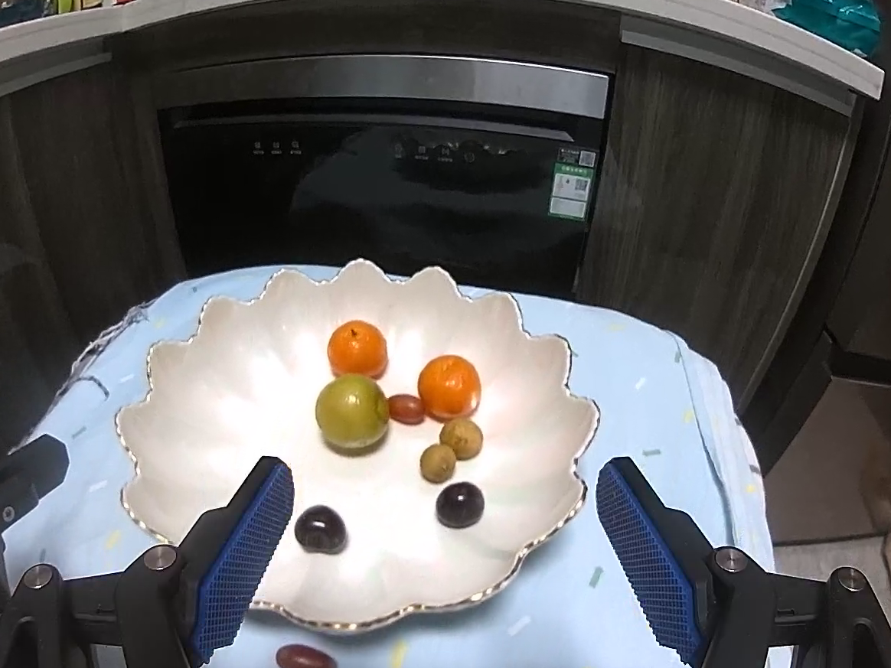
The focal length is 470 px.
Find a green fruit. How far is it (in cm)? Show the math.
Pixel: (350, 409)
Edges: (335, 378), (369, 445)
Size in the image = √((369 − 335)² + (445 − 378)²) = 75 px
Actual size ≈ 4.7 cm
Distance from the camera = focal length × actual size ÷ size in the image = 470 × 4.7 ÷ 75 = 29.5 cm
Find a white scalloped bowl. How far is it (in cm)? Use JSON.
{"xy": [231, 395], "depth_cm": 31.7}
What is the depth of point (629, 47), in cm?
39.6
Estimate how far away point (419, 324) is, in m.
0.371
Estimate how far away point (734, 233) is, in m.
0.492
